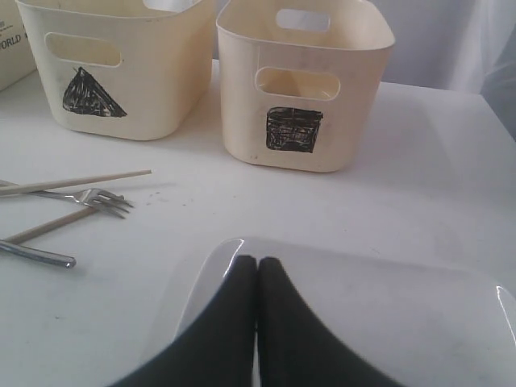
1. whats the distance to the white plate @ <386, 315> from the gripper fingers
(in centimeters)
approximately 22.9 centimetres
